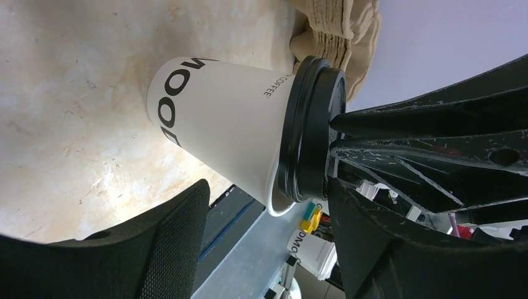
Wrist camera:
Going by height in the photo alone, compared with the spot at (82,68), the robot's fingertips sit lower.
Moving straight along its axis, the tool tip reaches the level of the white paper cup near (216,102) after 36mm.
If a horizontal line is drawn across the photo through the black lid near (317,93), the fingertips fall below it.
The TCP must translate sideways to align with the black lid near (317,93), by 24mm right.
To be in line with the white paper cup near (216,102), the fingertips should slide 29mm left.
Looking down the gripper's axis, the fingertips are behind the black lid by 24mm.
